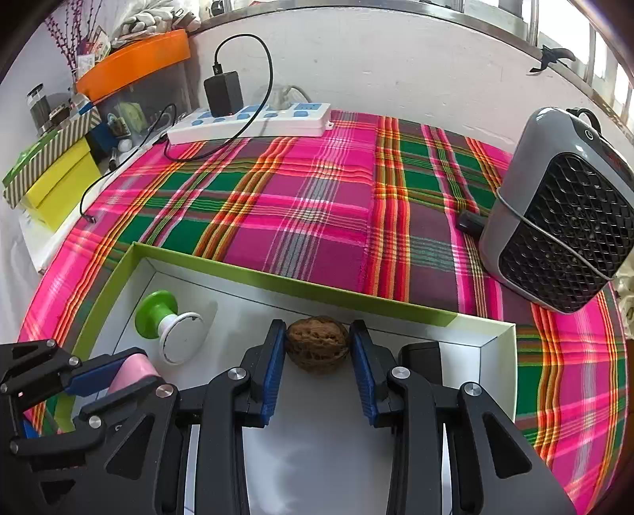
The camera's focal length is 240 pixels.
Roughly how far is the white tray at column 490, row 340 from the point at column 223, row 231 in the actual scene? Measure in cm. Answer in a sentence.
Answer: The Euclidean distance from the white tray at column 490, row 340 to the point at column 223, row 231 measures 19.6 centimetres.
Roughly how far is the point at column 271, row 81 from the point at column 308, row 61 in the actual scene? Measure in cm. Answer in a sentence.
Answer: The Euclidean distance from the point at column 271, row 81 to the point at column 308, row 61 measures 17.3 centimetres.
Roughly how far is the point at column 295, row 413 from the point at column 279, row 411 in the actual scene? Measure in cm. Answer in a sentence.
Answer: The Euclidean distance from the point at column 295, row 413 to the point at column 279, row 411 measures 0.8 centimetres.
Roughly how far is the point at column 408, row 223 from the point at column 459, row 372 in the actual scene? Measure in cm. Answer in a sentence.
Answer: The Euclidean distance from the point at column 408, row 223 to the point at column 459, row 372 measures 11.7 centimetres.
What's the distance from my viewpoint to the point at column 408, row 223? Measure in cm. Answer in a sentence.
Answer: Seen from the camera, the point at column 408, row 223 lies at a depth of 18.0 centimetres.
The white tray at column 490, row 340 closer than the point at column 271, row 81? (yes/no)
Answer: yes
